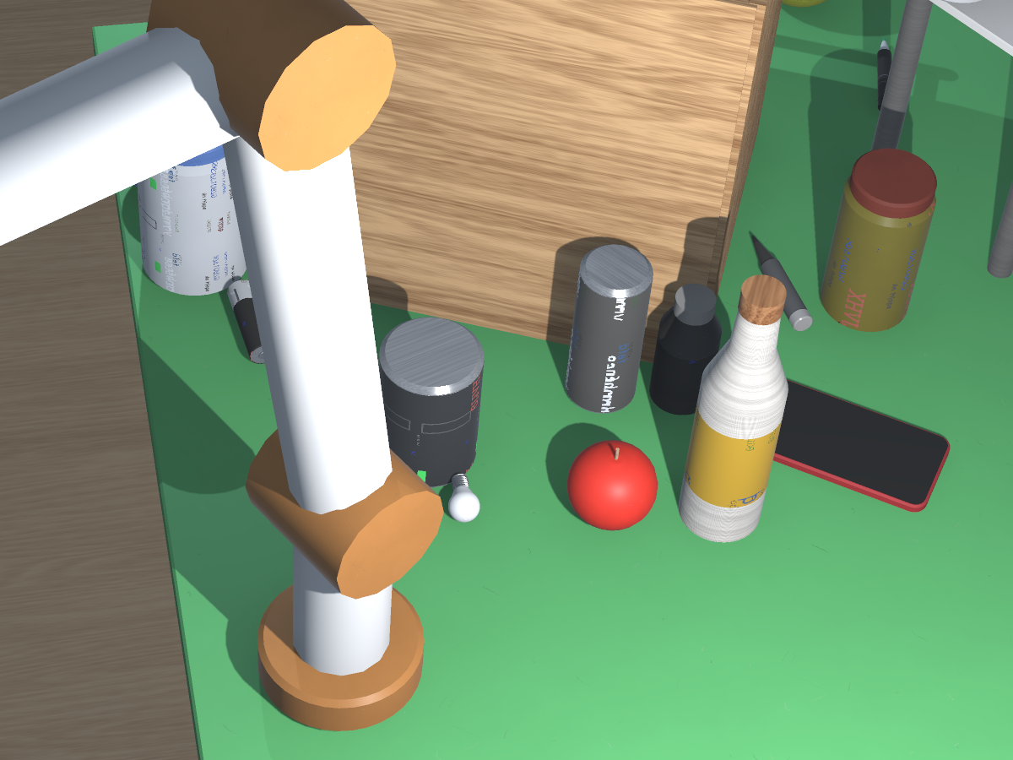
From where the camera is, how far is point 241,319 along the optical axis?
6.211 ft

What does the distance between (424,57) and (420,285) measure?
22.8 centimetres

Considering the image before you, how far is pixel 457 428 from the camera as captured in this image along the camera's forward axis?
177.4 centimetres

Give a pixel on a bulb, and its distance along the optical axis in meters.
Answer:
(463, 500), 1.784 meters

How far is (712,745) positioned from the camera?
168.6 centimetres

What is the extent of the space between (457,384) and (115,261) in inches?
60.82

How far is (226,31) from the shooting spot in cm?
121.2

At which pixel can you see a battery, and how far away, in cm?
[246, 318], 189.0 cm

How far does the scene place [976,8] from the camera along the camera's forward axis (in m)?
1.860

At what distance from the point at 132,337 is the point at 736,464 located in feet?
4.996

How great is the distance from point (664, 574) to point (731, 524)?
0.197ft

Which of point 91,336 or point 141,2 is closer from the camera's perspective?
point 91,336

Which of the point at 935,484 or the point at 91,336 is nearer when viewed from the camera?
the point at 935,484

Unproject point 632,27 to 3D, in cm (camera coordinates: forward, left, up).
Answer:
(167.9, -8.5, 23.6)

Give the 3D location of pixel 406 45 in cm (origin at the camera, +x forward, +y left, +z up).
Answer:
(173.6, 6.9, 23.2)

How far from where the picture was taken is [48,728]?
273.3cm

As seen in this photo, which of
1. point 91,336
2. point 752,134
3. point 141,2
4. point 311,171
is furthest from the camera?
point 141,2

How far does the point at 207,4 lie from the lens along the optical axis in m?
1.220

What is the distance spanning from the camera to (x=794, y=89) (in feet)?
7.001
